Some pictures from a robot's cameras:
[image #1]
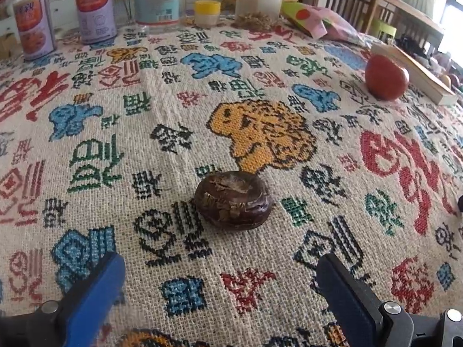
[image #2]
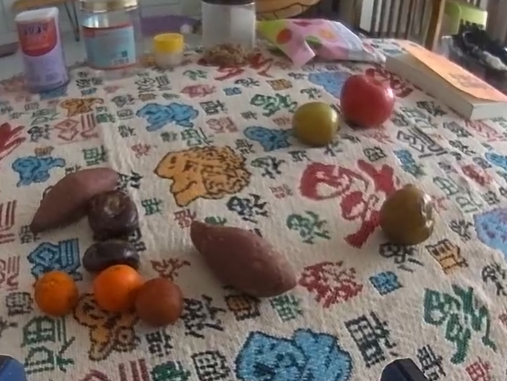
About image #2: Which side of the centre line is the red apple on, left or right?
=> right
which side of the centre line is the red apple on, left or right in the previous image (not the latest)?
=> right
